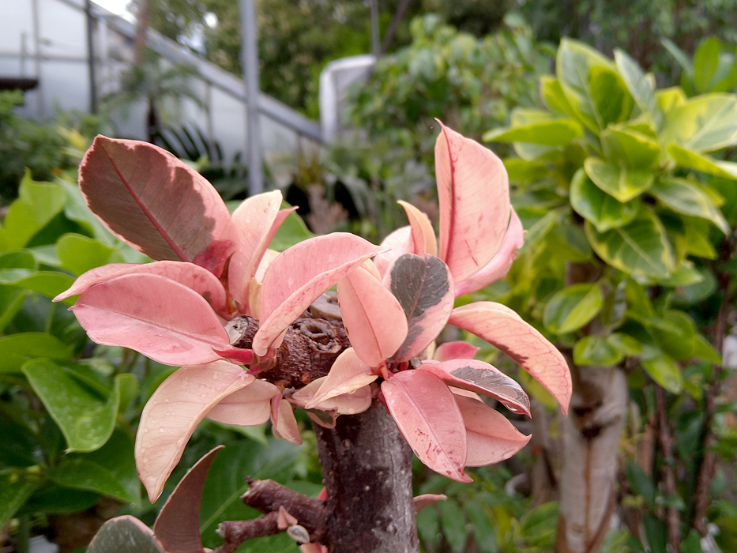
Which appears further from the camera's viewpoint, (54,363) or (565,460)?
(565,460)

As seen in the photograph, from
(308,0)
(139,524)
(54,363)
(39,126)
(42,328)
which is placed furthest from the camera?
(308,0)

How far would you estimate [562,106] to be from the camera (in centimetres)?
64

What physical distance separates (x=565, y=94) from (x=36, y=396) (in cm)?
62

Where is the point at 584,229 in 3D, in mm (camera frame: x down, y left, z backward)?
(-58, -265, -619)

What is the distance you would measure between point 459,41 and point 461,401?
2311 mm

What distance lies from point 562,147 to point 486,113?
4.99ft

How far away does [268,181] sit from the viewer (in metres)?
2.42

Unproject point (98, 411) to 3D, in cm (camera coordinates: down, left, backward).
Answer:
(8, 15, -29)

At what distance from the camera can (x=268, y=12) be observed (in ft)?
12.3

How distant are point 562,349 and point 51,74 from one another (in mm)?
1557

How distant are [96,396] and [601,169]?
0.54 metres

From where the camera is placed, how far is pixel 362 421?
0.68ft

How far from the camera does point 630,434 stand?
122 cm

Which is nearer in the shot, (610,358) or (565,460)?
(610,358)

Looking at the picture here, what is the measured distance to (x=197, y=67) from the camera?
78.4 inches

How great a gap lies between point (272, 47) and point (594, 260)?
343 cm

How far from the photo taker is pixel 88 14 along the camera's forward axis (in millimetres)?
1560

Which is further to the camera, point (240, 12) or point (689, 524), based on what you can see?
point (240, 12)

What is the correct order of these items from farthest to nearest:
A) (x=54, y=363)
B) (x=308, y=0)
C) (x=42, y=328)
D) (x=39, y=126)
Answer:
(x=308, y=0) → (x=39, y=126) → (x=42, y=328) → (x=54, y=363)

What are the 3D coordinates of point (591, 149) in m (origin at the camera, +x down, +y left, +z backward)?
(-0.16, -0.28, -0.63)

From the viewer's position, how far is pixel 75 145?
1269 millimetres

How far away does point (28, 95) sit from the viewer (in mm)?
1377
